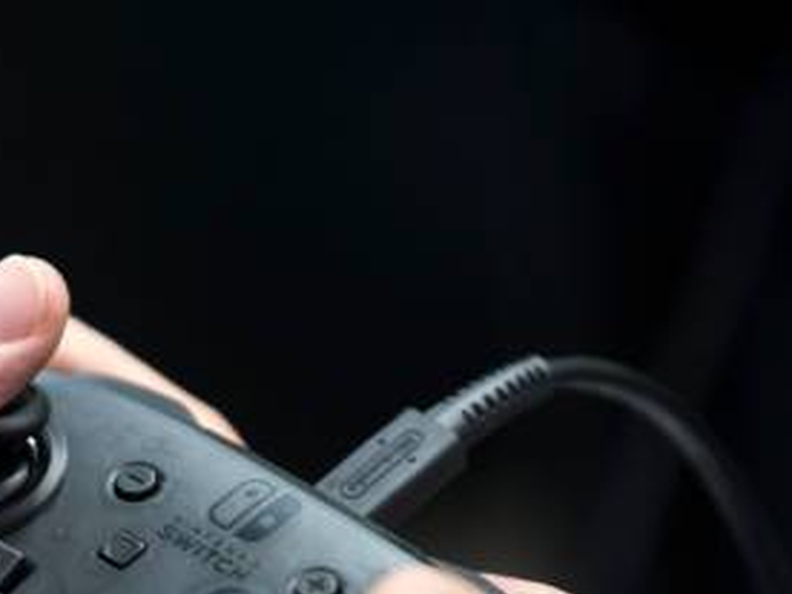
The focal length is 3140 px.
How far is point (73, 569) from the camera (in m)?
0.501
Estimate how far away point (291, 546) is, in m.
0.493
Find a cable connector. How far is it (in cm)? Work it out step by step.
Location: (431, 443)
Endpoints: (340, 506), (549, 365)
Span in pixels = sqrt((549 - 340)^2 + (506 - 365)^2) = 252 px
Physical span ≈ 4.3 cm
Distance from the camera = focal length * physical span / span in pixels = 3140 * 4.3 / 252 = 53.6 cm
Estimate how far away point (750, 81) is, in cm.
72.8
